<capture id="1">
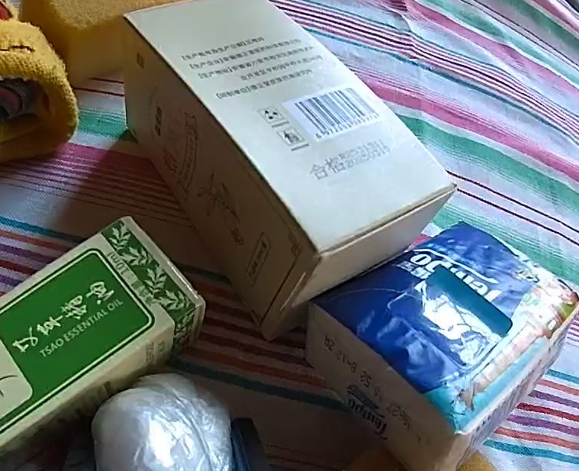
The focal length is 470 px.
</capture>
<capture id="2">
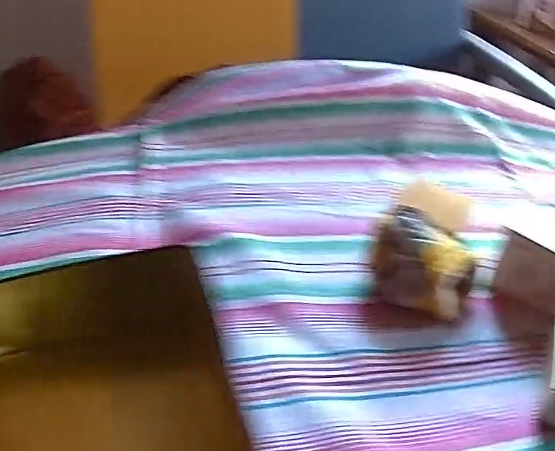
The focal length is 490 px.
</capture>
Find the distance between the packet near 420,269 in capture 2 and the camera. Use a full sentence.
The packet near 420,269 in capture 2 has a depth from the camera of 277 mm.
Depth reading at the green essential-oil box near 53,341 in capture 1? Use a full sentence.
From the lens, the green essential-oil box near 53,341 in capture 1 is about 91 mm away.
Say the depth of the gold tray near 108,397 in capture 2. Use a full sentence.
The gold tray near 108,397 in capture 2 appears at a camera distance of 238 mm.
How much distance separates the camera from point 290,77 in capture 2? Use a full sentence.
Measured from the camera, point 290,77 in capture 2 is 512 mm away.
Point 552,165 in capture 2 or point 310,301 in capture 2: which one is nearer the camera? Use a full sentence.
In the depth comparison of point 552,165 in capture 2 and point 310,301 in capture 2, the closer one is point 310,301 in capture 2.
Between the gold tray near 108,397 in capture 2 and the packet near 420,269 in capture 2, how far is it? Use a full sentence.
A string stretched from the packet near 420,269 in capture 2 to the gold tray near 108,397 in capture 2 would measure 189 mm.
